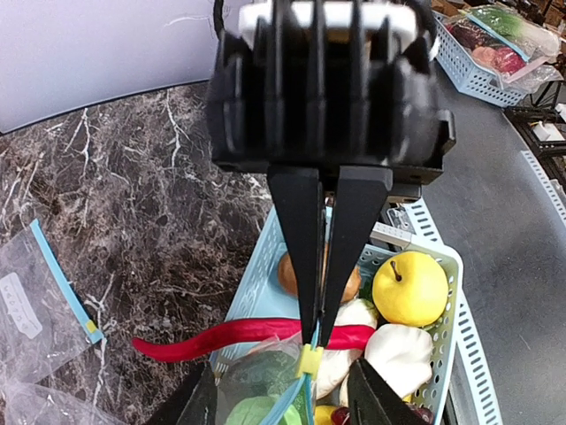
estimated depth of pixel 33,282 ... 31.5 cm
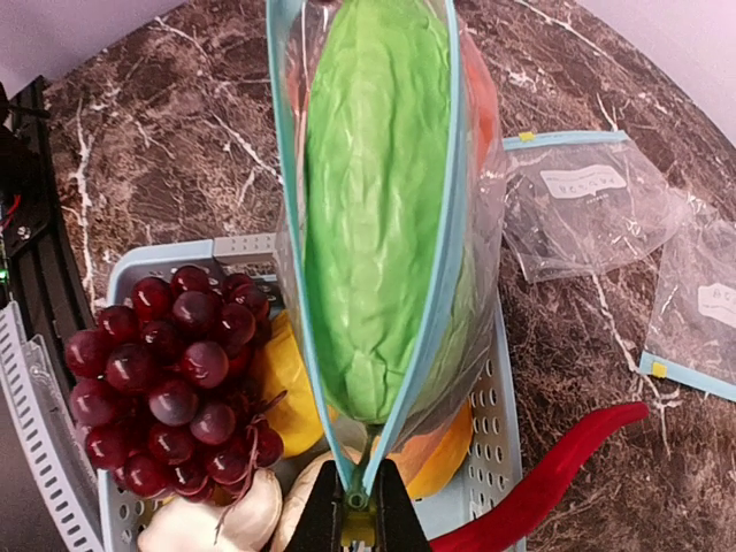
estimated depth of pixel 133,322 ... 15.3 cm
